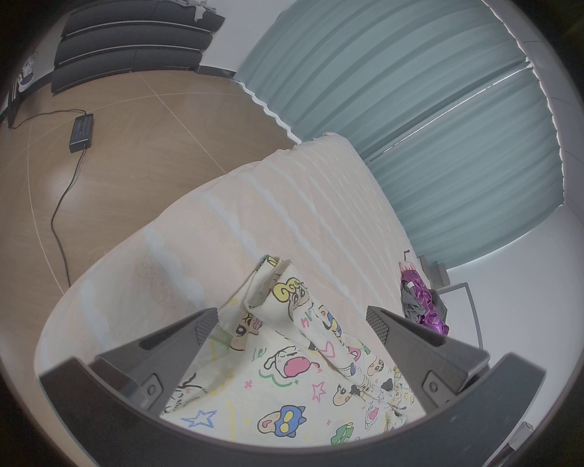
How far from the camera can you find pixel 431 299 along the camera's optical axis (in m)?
0.531

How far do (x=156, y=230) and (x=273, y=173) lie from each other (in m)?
0.199

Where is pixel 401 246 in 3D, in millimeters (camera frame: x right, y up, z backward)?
(635, -74, -796)

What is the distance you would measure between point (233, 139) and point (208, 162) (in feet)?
0.988

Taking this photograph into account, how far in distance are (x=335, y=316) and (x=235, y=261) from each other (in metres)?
0.164

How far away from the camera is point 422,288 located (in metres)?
0.503

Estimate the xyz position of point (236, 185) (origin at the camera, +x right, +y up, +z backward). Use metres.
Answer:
(-0.074, 0.065, -0.202)

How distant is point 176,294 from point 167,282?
0.49 inches

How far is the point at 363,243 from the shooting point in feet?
1.276

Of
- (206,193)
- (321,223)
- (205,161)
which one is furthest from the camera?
(205,161)

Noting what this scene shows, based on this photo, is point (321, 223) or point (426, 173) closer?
point (321, 223)

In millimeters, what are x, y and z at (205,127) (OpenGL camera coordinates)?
(-497, 610, -731)

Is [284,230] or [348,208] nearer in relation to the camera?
[284,230]

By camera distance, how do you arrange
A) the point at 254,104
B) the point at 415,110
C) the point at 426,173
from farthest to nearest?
the point at 254,104, the point at 426,173, the point at 415,110

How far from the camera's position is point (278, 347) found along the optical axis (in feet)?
0.428

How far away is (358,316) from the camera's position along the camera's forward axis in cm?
24.9

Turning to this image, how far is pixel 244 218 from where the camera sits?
18.0 cm

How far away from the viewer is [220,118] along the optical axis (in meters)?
0.846

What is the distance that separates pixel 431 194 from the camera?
1165mm

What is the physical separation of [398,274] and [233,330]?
2.060 feet

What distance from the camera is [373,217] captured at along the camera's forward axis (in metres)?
0.558

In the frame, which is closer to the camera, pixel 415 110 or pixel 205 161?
pixel 205 161

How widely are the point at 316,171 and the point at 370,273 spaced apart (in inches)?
11.05
